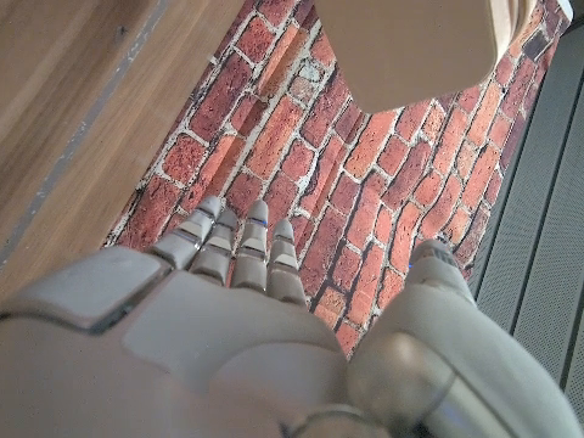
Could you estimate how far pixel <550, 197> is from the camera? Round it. 5 feet.
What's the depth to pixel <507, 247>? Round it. 5 feet.
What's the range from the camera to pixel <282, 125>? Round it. 2 feet.
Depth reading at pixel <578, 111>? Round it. 5 feet.
